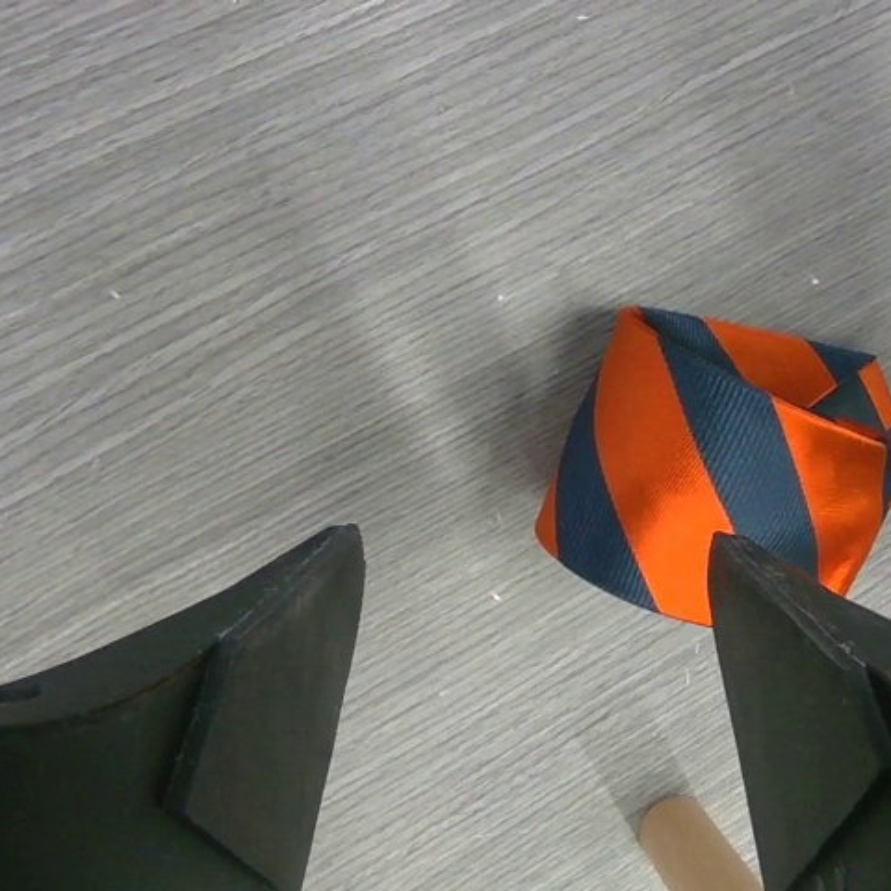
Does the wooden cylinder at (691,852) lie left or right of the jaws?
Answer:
right
